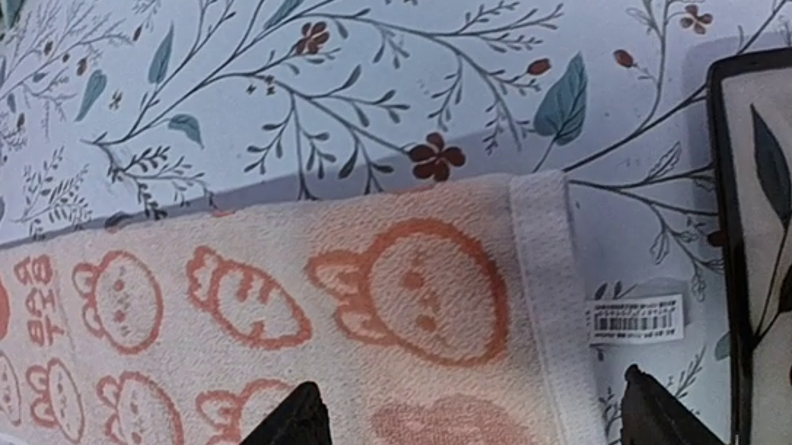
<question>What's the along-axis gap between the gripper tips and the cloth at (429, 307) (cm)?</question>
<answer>Still 5.2 centimeters.</answer>
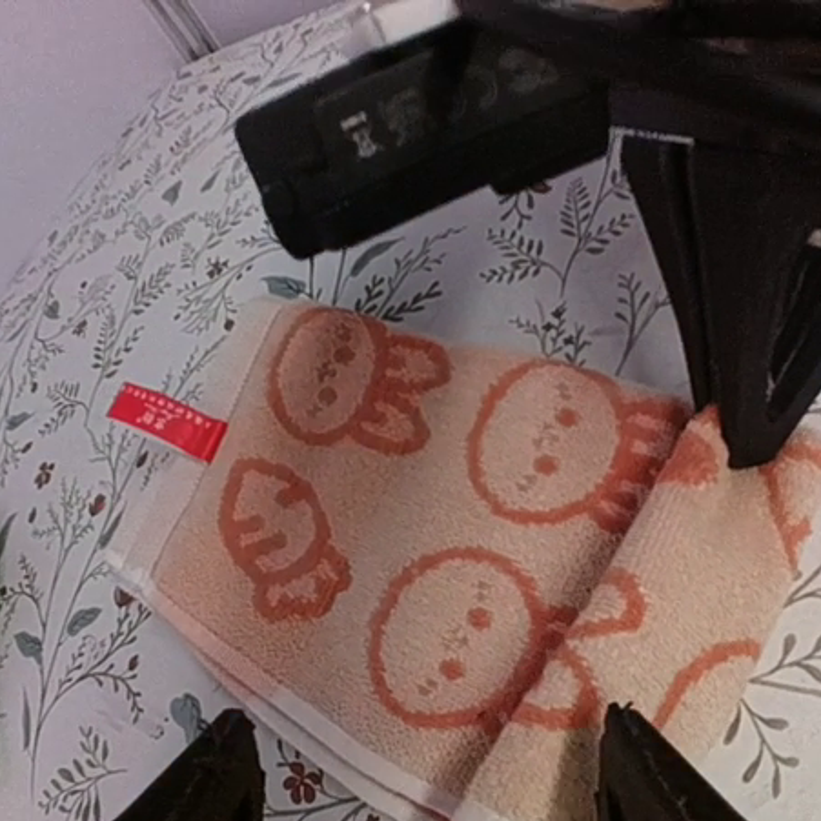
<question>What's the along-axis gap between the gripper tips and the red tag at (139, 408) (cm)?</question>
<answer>Still 12.9 centimeters.</answer>
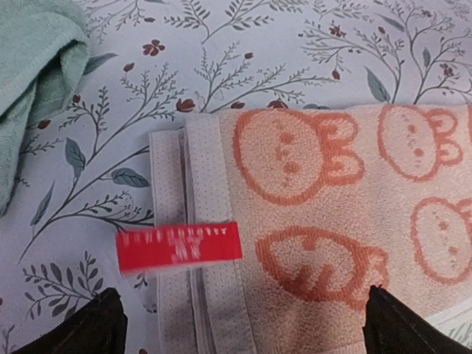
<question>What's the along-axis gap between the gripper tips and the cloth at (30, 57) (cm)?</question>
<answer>Still 8.9 centimeters.</answer>
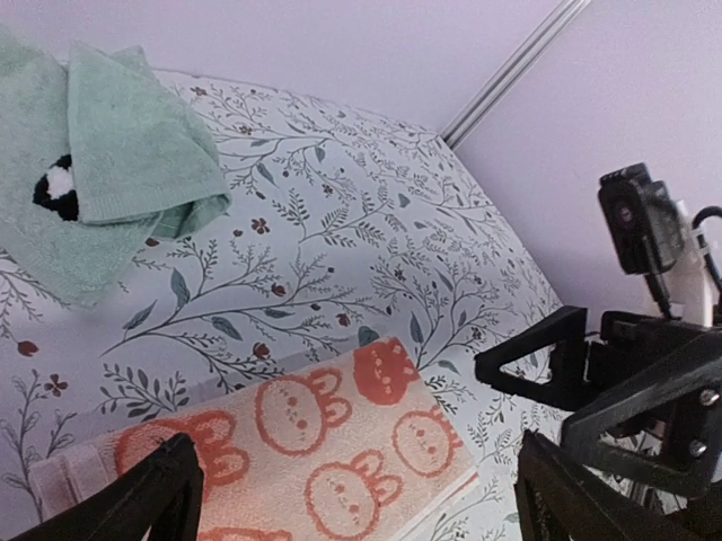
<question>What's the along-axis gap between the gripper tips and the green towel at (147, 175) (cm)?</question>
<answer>Still 16.0 centimeters.</answer>
